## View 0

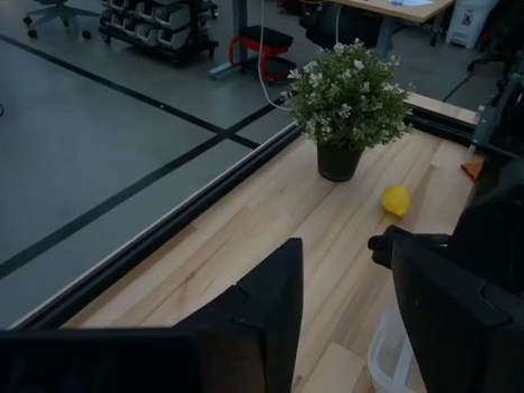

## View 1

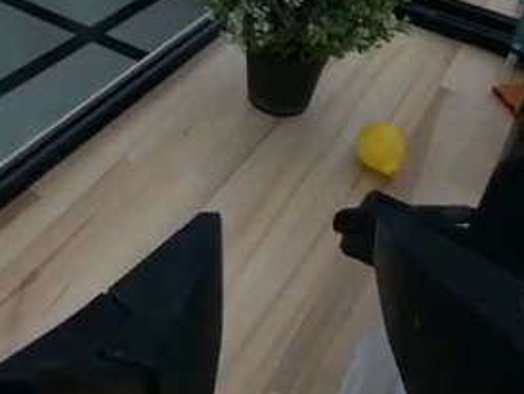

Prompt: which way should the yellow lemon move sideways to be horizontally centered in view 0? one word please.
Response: left

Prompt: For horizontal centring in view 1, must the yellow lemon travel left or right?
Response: left

